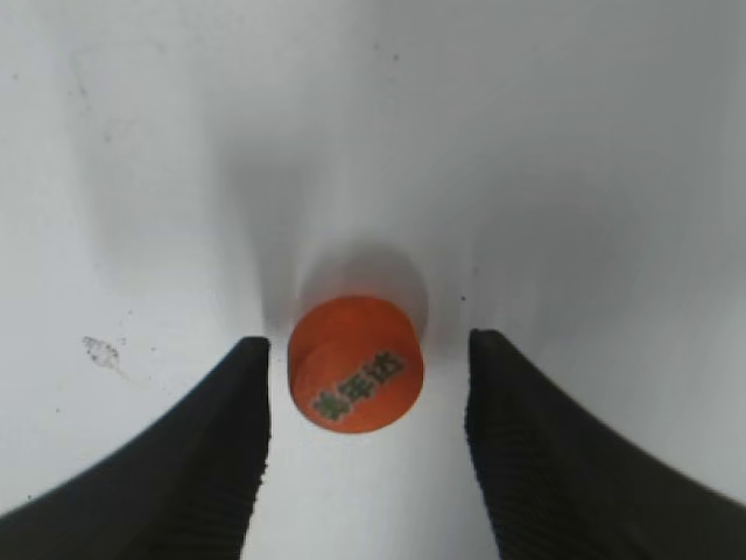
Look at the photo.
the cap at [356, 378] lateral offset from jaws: 0.3 cm to the left.
